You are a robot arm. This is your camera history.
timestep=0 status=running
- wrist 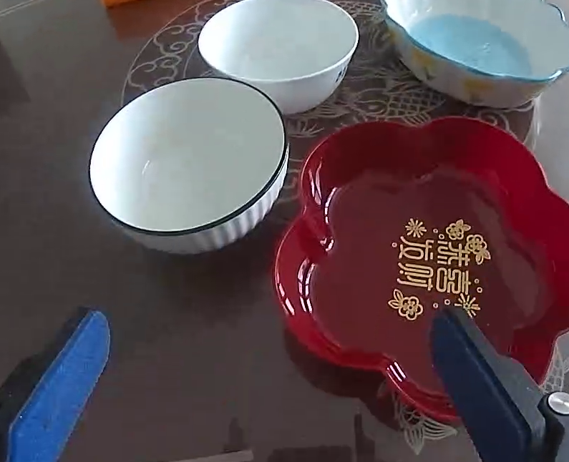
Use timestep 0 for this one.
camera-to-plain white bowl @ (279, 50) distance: 327 mm
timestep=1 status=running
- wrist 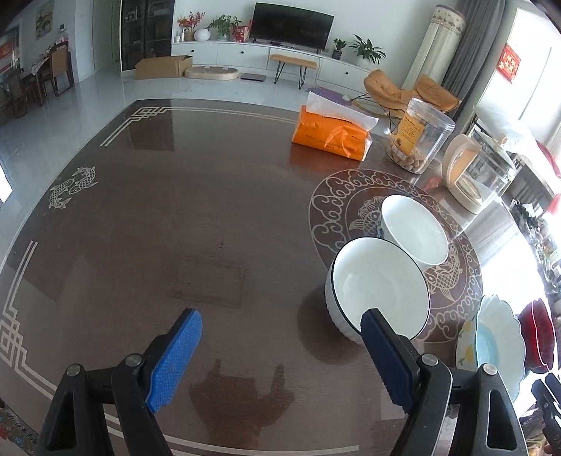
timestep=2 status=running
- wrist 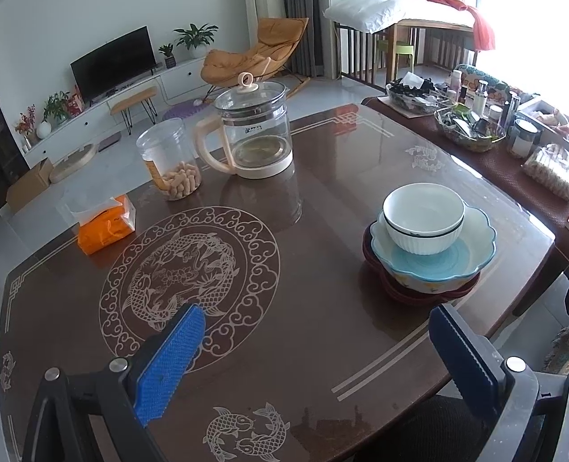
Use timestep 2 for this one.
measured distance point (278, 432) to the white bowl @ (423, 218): 342 mm
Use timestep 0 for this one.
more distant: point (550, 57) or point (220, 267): Point (550, 57)
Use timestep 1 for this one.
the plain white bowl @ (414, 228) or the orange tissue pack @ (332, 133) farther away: The orange tissue pack
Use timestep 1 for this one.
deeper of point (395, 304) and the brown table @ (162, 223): The brown table @ (162, 223)
